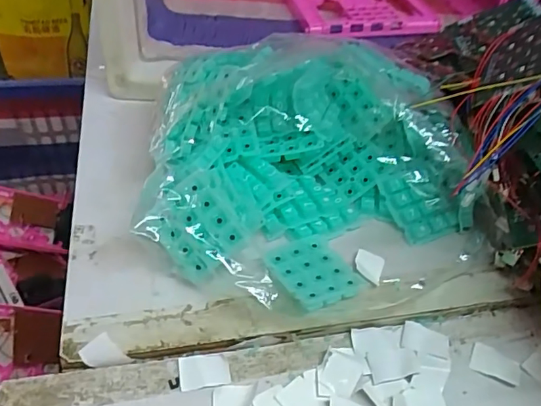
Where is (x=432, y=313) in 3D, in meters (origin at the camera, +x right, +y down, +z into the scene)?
(0.108, 0.073, 0.347)

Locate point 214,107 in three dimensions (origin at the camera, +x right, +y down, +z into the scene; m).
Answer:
(-0.041, -0.070, 0.383)

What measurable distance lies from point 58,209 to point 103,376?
26.76 inches

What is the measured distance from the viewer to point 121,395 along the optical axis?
0.984 feet

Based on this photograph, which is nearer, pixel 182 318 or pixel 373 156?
pixel 182 318

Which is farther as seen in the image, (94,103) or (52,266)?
(52,266)

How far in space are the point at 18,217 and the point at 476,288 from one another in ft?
2.56

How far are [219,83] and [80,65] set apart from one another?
1.38 meters

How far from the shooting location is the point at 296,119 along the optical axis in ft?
1.29

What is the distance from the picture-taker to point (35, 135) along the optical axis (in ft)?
3.43

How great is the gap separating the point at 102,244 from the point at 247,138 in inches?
5.17

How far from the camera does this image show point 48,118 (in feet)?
3.36

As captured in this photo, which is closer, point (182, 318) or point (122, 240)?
point (182, 318)

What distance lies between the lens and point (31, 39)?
154.0 centimetres

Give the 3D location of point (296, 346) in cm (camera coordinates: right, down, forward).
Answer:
(1.6, 9.1, 32.9)

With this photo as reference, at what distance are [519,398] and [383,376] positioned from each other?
0.08 meters

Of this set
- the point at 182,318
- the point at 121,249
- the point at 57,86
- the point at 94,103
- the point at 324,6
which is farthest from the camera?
the point at 57,86

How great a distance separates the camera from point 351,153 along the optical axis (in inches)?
16.56

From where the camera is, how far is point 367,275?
35.7cm

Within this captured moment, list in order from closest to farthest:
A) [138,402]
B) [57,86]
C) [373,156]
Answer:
[138,402], [373,156], [57,86]

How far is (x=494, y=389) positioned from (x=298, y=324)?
0.12m

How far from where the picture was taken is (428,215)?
1.297 ft

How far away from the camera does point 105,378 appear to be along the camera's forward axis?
0.31m
